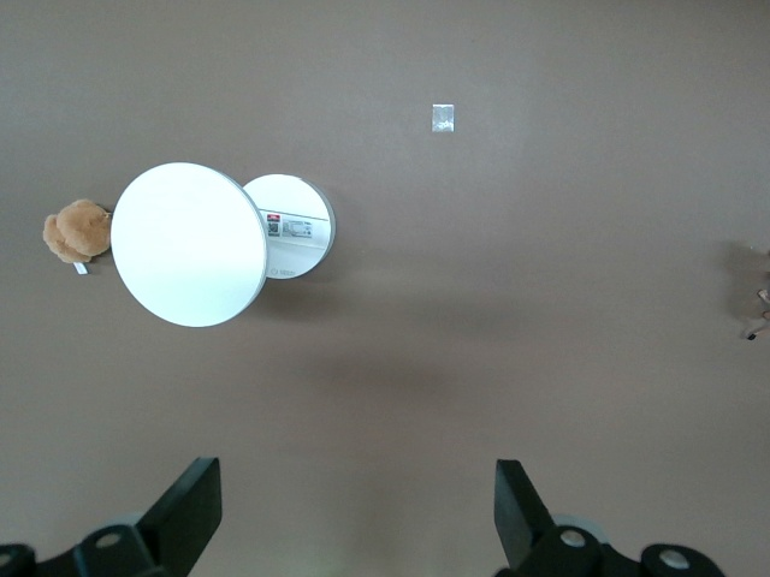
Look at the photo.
1. Is the white round-based stand located at x=196, y=249 less than 5 inches from the gripper's fingertips?
nope
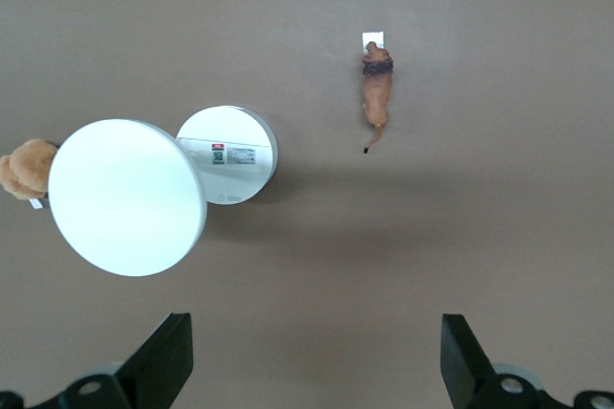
2. Is the white round-based stand located at x=228, y=142 less than 30 inches from the gripper's fingertips?
yep
